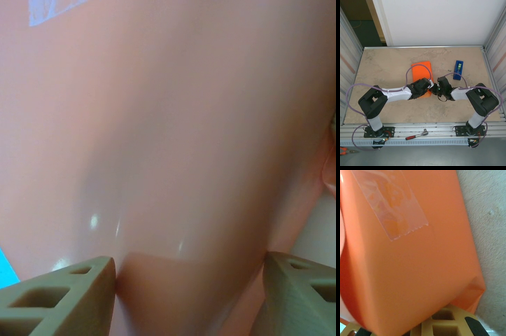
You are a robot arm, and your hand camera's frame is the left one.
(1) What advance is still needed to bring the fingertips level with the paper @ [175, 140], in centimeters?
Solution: 0.8 cm
